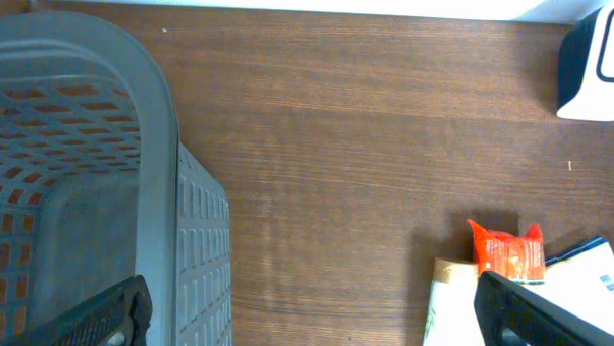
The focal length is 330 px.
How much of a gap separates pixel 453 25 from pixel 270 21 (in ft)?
0.868

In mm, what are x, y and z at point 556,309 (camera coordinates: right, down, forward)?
(55, 30, 70)

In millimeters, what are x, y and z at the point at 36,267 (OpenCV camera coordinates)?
(-328, 114, 403)

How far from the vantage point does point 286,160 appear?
0.445 m

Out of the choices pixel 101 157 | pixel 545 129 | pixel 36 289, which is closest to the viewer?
pixel 101 157

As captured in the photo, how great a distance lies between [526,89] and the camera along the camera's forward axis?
1.468ft

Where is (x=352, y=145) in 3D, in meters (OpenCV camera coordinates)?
(0.061, -0.038, 0.445)

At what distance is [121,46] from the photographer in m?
0.170

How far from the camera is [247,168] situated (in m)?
0.446

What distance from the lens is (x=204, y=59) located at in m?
0.476

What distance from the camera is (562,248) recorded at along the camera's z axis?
409mm

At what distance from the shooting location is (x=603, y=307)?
357 mm

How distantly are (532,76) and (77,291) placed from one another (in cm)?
65.5

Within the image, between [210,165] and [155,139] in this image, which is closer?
[155,139]

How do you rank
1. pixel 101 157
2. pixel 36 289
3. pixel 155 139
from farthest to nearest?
pixel 36 289, pixel 101 157, pixel 155 139

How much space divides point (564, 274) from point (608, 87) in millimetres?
227

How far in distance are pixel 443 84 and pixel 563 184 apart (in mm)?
205

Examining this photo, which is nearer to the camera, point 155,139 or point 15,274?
point 155,139

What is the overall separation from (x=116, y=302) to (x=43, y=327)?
0.015 metres

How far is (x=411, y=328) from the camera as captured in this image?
40.2 cm

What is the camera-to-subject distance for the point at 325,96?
1.505 ft

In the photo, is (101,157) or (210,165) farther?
(210,165)

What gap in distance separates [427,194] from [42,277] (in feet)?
1.603
